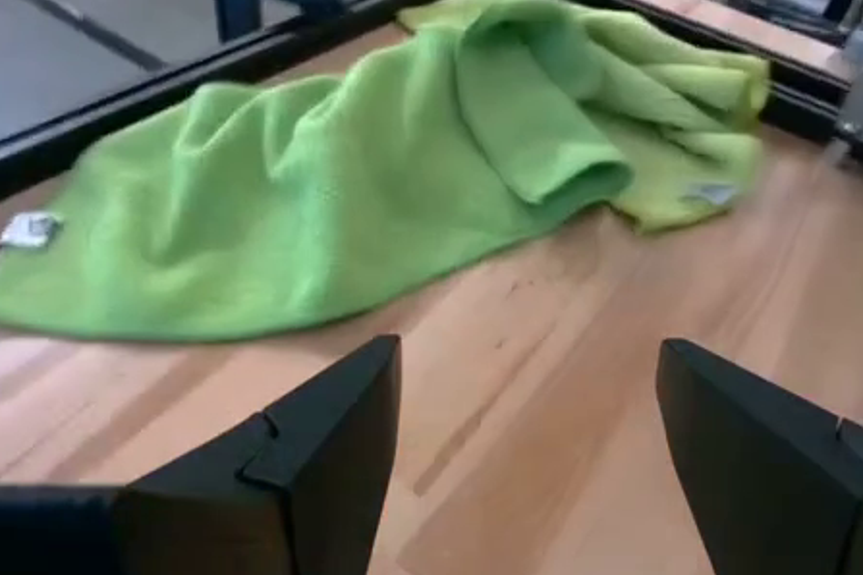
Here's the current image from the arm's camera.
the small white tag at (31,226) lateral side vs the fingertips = left
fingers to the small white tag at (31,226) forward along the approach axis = 13.0 cm
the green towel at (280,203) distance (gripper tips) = 18.6 cm
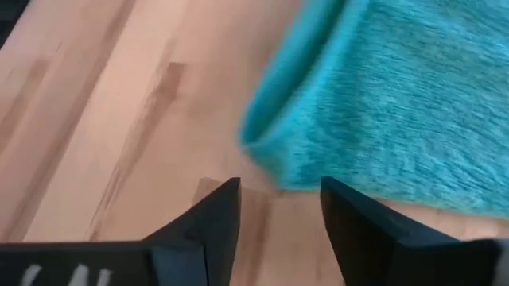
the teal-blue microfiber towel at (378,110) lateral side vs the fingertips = right
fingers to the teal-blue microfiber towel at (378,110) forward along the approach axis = 2.6 cm
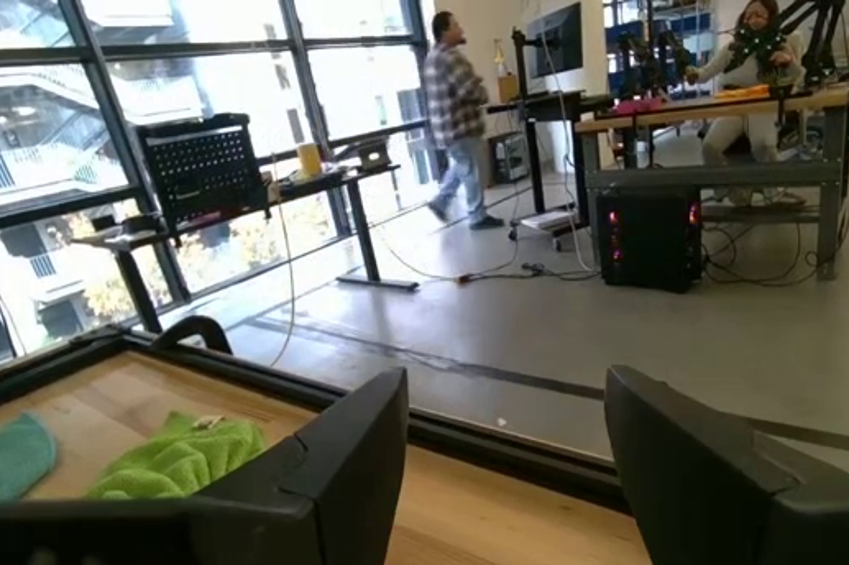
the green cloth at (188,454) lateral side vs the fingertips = left
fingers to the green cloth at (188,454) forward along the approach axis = 22.8 cm
